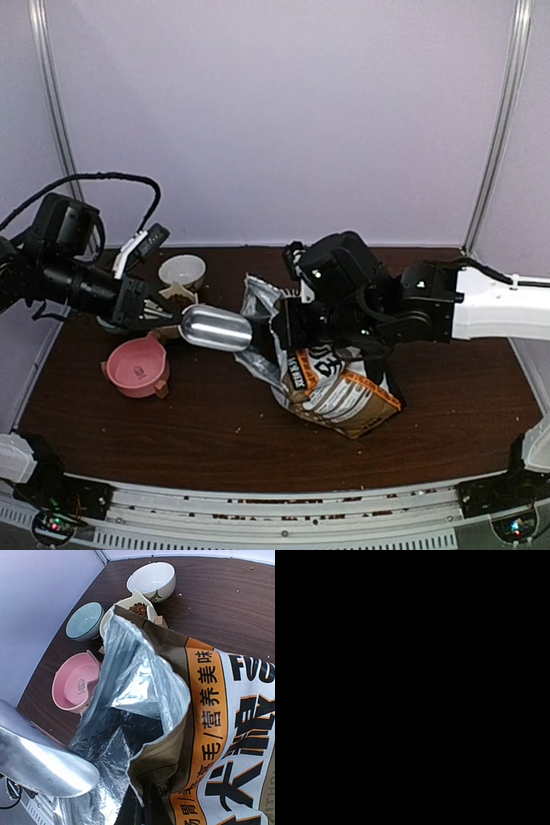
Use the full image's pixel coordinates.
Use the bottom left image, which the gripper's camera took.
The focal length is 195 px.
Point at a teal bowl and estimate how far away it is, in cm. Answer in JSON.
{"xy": [84, 620], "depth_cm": 48.9}
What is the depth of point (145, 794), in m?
0.076
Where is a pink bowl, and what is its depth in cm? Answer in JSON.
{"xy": [75, 685], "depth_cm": 41.3}
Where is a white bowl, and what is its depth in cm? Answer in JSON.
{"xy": [151, 580], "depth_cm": 43.6}
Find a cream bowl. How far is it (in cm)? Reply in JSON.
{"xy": [137, 607], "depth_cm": 40.1}
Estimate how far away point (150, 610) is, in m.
0.347
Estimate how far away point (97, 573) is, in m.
0.678
